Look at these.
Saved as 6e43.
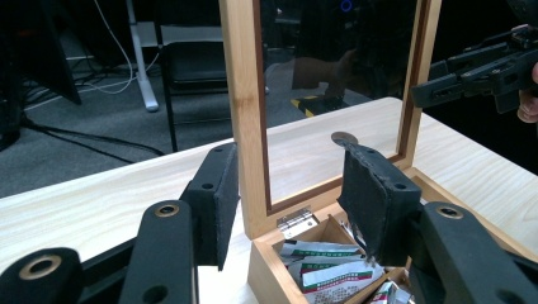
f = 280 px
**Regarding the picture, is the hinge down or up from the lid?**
down

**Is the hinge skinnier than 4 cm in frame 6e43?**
yes

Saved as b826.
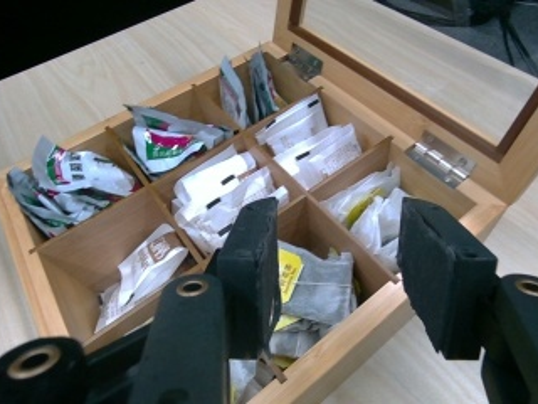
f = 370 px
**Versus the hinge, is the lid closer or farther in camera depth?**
farther

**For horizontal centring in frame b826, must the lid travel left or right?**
left

